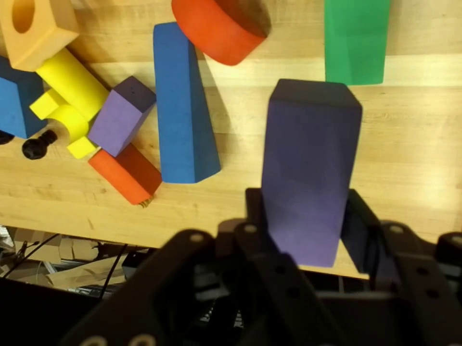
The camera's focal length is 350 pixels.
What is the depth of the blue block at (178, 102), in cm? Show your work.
Actual size ≈ 4.8 cm
Edge pixels: (157, 104), (206, 101)
Size in pixels = √((206 - 157)² + (104 - 101)²) = 49 px
Distance = focal length × actual size / size in pixels = 350 × 4.8 / 49 = 34.3 cm
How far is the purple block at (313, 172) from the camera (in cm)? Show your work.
Actual size ≈ 3.6 cm
Edge pixels: (263, 167), (349, 177)
Size in pixels = √((349 - 263)² + (177 - 167)²) = 87 px
Distance = focal length × actual size / size in pixels = 350 × 3.6 / 87 = 14.5 cm
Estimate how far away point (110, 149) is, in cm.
38.3
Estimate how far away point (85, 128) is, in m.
0.391
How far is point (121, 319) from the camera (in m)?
0.082
